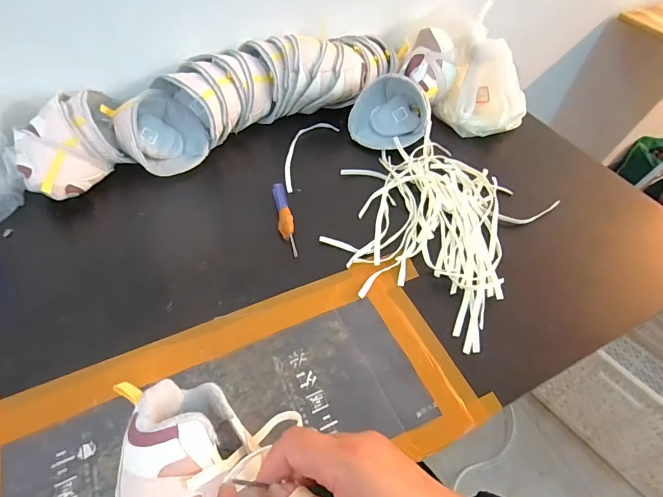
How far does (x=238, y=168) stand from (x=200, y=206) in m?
0.089

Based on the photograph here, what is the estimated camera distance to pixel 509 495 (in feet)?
3.335

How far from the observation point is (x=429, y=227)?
0.495 meters

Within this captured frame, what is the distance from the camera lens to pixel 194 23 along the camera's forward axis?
2.052 feet

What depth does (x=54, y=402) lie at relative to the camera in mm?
359

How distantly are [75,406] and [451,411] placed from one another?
34.4 cm

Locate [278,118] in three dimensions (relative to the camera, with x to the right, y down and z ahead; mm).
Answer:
(-85, -210, 635)

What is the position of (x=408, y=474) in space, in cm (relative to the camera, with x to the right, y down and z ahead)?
(4.6, 13.7, 23.8)

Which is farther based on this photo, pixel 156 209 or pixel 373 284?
pixel 156 209

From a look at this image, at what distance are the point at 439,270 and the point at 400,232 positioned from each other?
71 mm

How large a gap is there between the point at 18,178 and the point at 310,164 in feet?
1.270

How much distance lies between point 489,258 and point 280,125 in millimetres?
397

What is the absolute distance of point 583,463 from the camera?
1.045 m

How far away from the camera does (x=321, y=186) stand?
2.114ft

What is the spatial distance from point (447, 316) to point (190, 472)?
29.1 centimetres

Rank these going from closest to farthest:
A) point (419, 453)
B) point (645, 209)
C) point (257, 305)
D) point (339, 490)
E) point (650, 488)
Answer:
point (339, 490)
point (419, 453)
point (257, 305)
point (645, 209)
point (650, 488)

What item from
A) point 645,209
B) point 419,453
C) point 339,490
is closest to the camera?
point 339,490

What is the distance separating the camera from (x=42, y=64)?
0.535 meters

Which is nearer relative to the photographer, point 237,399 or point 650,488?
point 237,399

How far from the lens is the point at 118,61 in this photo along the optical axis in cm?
59.1

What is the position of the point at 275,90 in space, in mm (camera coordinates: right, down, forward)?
(-85, -240, 601)

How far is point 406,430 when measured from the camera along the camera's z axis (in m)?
0.357

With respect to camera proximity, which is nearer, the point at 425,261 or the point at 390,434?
the point at 390,434
